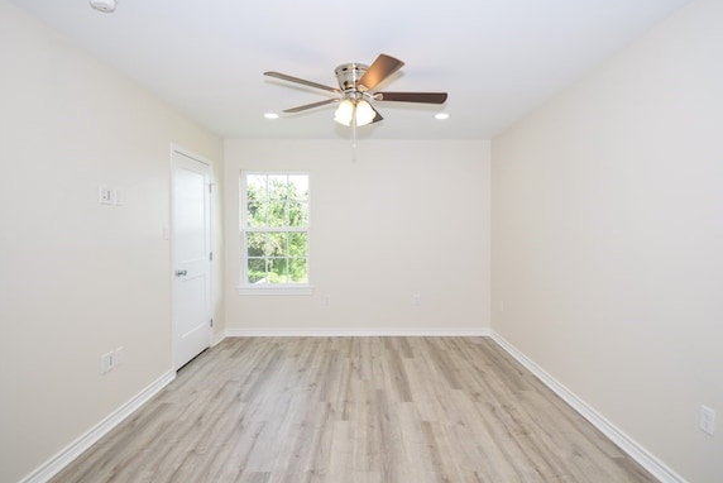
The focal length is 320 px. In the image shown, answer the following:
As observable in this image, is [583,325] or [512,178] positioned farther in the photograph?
[512,178]

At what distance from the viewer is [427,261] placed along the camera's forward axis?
4.22 meters

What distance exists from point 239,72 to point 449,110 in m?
1.89

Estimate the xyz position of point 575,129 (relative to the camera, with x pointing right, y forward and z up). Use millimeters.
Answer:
(1658, 2497, 871)

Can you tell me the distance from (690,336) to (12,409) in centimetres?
339

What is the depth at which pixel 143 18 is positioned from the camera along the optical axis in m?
1.71

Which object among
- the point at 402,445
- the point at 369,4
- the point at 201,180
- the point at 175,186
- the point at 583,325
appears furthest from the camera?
the point at 201,180

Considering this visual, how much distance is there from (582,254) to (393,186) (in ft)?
7.51

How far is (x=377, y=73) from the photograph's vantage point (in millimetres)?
1745

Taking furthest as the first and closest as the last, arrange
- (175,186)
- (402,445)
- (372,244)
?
(372,244) > (175,186) > (402,445)

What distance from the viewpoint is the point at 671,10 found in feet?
5.45

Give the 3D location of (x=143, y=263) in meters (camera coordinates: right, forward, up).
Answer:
(-1.75, 2.58, -0.17)

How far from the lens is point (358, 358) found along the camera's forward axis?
347 cm

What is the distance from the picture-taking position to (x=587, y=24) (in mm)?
1765

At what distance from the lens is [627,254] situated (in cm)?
201

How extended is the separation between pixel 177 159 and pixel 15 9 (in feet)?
4.97

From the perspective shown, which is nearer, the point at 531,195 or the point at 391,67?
the point at 391,67

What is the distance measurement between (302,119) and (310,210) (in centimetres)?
120

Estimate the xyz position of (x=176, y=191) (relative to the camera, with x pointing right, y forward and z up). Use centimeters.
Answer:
(-174, 302, 47)

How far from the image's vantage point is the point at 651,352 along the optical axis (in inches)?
73.0

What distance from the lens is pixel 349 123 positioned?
87.6 inches

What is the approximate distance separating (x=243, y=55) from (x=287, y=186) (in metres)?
2.23
